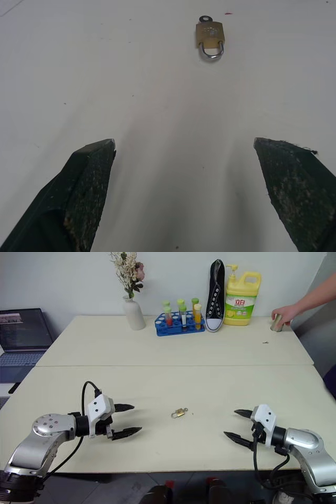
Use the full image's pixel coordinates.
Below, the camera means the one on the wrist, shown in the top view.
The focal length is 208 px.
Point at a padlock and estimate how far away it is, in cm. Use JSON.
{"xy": [210, 36], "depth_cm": 17.9}
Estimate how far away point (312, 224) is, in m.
0.064
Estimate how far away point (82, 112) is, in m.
0.159
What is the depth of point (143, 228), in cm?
11.9
